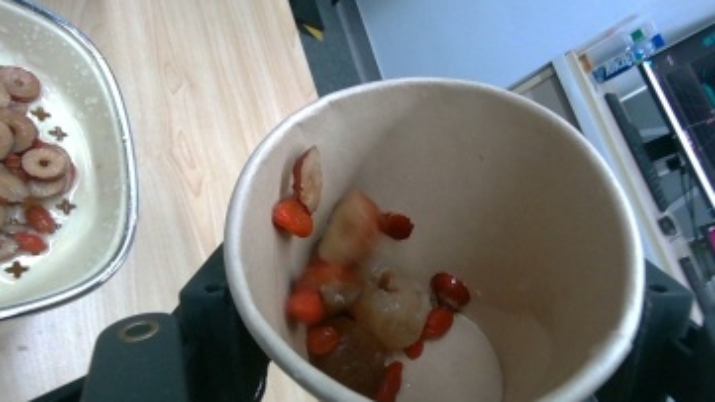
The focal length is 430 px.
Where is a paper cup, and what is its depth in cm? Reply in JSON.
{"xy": [466, 161], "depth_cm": 11.1}
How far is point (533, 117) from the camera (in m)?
0.090
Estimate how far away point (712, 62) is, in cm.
141.8
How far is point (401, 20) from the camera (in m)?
1.663
